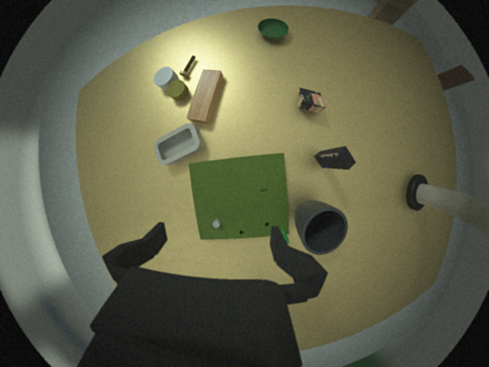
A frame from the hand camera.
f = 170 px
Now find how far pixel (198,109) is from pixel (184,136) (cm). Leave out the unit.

5.4

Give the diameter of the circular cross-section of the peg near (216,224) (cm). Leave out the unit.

1.2

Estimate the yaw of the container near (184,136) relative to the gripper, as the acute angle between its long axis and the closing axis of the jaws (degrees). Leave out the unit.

22

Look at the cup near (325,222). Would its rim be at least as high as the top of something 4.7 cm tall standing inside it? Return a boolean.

true

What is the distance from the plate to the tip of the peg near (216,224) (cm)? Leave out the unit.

1.1

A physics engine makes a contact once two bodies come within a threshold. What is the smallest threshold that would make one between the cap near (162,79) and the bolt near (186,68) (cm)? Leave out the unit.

0.7

